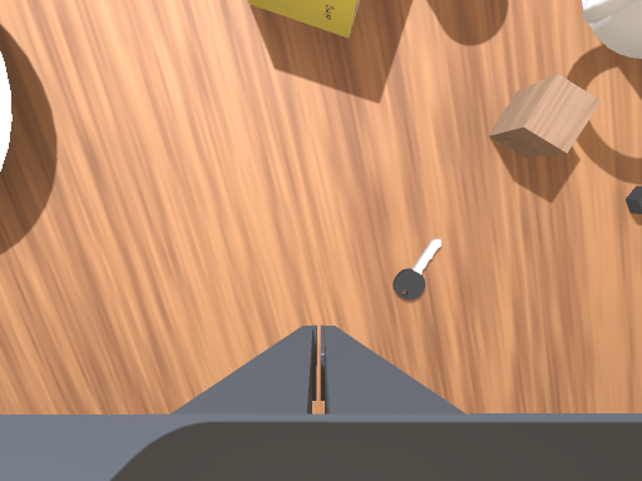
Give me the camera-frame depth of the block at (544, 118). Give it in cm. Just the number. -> 15.1
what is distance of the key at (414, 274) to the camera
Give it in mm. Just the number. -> 195
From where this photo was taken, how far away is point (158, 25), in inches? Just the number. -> 6.8
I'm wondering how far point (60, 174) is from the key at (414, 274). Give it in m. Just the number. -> 0.215
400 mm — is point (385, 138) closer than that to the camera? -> Yep.
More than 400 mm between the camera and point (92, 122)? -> Nope.
